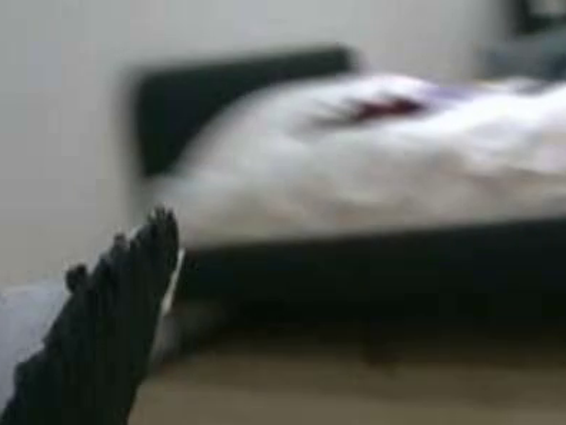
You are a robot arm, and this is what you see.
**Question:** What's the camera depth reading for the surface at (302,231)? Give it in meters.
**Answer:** 2.24

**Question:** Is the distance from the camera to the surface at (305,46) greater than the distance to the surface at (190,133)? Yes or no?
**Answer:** Yes.

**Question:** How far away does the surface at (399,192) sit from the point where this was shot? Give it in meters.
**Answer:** 1.98

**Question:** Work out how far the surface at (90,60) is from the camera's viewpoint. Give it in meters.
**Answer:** 2.64

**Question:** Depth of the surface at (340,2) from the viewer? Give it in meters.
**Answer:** 3.76

